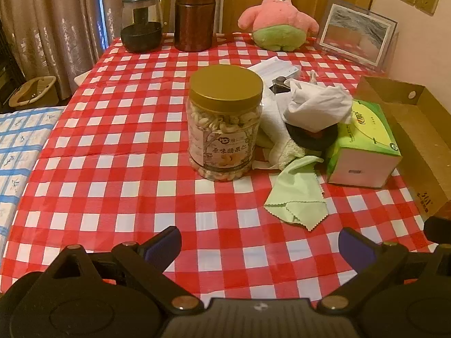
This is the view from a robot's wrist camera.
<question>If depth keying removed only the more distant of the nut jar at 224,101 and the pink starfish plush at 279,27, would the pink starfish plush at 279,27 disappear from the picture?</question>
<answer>yes</answer>
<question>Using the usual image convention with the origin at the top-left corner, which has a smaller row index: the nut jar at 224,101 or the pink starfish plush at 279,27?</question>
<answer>the pink starfish plush</answer>
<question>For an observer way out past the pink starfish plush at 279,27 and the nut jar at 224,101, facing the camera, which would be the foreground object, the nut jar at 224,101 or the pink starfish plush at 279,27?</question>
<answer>the pink starfish plush</answer>
